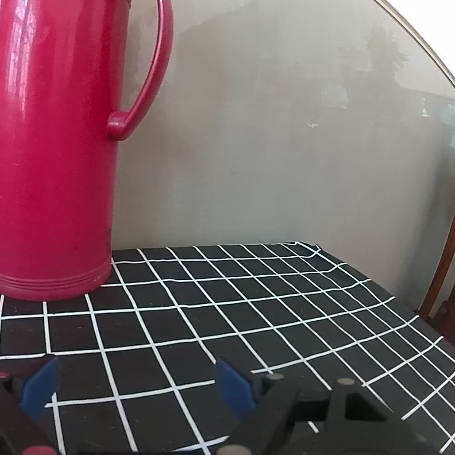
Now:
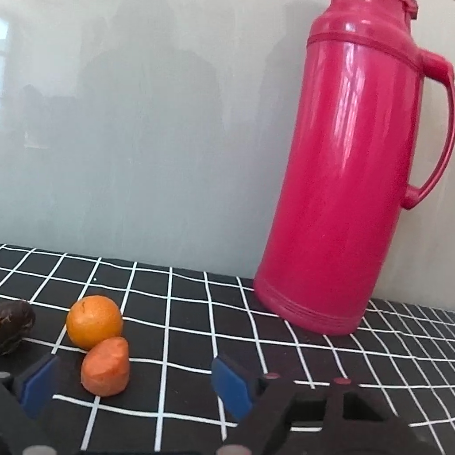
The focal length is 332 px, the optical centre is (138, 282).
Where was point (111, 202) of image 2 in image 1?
out of view
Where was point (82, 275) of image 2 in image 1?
out of view
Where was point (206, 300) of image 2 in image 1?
out of view
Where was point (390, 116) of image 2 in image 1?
[71, 44]
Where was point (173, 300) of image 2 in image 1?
out of view
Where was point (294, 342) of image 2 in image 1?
[6, 315]
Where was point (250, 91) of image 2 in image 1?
out of view
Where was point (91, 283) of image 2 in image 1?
out of view
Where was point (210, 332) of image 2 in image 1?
out of view
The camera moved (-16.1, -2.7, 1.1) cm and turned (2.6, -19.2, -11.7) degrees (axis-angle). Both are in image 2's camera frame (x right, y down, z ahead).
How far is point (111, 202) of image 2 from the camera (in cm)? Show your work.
Same point in image 1: out of view, so can't triangulate
Depth by eye ≈ 37.2 cm
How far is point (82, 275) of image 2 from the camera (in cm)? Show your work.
Same point in image 1: out of view, so can't triangulate
Depth by eye ≈ 32.4 cm
